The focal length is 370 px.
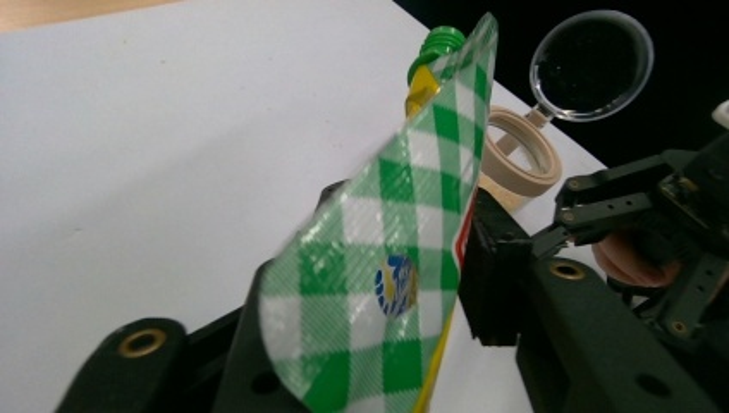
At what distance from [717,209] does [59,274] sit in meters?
0.340

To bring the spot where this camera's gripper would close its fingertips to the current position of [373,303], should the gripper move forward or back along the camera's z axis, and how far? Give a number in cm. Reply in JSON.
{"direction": "back", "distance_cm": 5.5}

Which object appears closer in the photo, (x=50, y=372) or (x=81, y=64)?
(x=50, y=372)

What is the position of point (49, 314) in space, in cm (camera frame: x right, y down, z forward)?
(-15.6, 5.3, 18.3)

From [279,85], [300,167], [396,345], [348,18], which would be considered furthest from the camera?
[348,18]

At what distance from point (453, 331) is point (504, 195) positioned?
10.7 cm

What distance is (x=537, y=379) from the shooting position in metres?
0.072

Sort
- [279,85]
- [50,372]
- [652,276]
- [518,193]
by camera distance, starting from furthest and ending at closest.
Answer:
[279,85]
[518,193]
[652,276]
[50,372]

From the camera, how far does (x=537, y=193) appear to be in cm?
27.2

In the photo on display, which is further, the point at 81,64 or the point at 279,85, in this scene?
the point at 279,85

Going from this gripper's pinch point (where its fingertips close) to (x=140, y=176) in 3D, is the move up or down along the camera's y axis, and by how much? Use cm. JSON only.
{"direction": "up", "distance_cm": 2.2}

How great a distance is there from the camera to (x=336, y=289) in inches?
2.09

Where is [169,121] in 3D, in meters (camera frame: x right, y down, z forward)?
(-0.146, -0.064, 0.277)

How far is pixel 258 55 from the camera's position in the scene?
362 millimetres

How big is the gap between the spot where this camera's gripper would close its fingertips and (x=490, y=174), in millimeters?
177

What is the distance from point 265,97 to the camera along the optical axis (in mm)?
334

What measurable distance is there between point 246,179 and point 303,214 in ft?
0.160

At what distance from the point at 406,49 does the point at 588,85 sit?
258 millimetres

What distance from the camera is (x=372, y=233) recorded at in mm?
56

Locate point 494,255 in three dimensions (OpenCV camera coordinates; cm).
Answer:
(2.6, 1.0, 7.6)

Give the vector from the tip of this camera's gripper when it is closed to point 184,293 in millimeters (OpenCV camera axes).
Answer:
(-114, 48, 103)

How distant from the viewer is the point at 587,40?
0.279 m

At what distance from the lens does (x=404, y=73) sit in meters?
0.455

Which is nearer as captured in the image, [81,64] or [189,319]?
[189,319]

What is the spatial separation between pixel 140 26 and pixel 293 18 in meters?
0.165

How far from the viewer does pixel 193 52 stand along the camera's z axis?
32.9 cm
